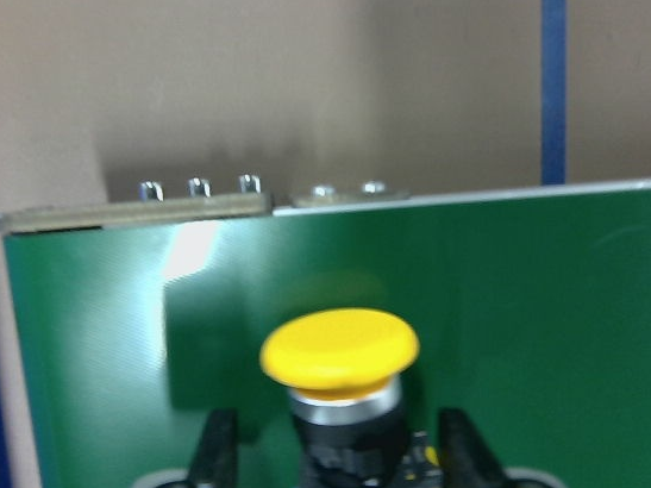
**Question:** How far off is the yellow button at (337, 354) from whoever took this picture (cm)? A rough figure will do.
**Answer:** The camera is 13 cm from the yellow button at (337, 354).

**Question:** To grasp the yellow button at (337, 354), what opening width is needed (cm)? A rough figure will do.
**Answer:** The yellow button at (337, 354): about 4 cm.

